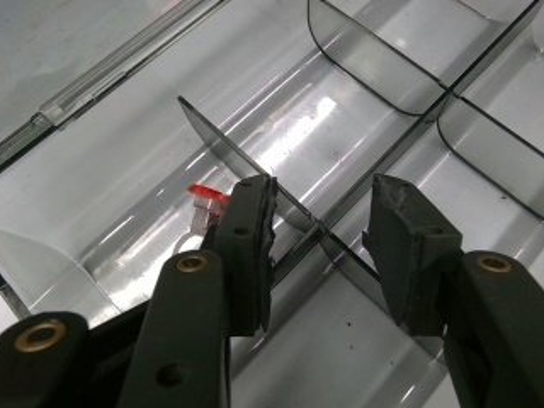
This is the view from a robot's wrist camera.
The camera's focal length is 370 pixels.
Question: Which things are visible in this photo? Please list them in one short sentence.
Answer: A black two-fingered gripper, a clear plastic container with dividers, and a small red and clear object are visible.

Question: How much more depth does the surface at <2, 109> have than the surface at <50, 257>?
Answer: 0.023 m.

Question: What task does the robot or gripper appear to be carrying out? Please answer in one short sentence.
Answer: The gripper appears to be reaching into a clear compartmented container, possibly to pick up or place a small item.

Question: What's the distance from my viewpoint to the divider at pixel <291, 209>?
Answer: 0.112 m.

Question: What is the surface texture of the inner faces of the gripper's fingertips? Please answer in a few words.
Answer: Rough and uneven, as if worn.

